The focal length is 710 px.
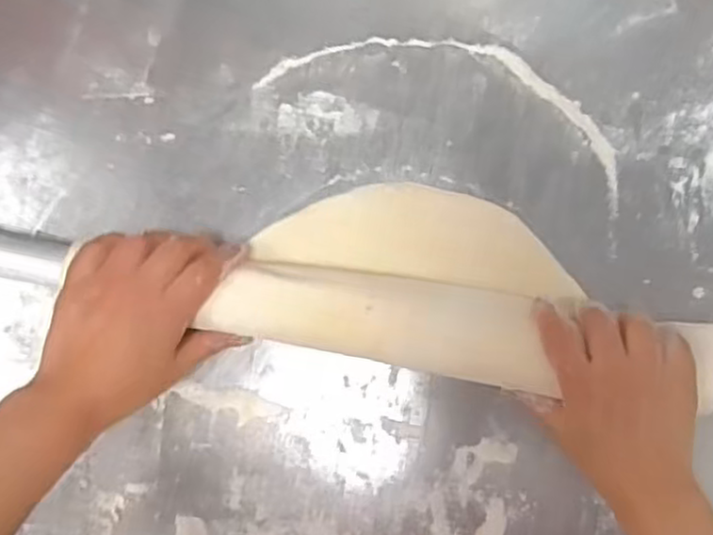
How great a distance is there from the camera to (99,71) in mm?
535

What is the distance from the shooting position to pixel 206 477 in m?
0.518

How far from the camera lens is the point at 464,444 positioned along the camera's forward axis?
50.0cm

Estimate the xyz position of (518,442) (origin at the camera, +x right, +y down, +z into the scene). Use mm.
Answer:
(119, 127, 495)

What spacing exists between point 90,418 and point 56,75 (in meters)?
0.249

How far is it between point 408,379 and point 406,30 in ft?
0.815

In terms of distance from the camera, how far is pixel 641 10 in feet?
1.631

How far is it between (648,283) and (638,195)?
64 mm

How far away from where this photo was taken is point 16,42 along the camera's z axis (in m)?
0.544

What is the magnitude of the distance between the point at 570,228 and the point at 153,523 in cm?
36.4

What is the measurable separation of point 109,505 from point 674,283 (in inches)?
17.01

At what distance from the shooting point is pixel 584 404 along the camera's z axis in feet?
1.395

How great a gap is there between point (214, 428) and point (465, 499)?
0.187 m

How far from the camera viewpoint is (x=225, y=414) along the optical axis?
1.706 ft

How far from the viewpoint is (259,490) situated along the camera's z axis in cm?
51.5

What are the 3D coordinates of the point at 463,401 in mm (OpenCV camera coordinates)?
(80, 98, 502)

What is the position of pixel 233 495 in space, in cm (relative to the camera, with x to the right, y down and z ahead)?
(-8.5, 16.5, 51.6)

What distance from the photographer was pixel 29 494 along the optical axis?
1.357 feet
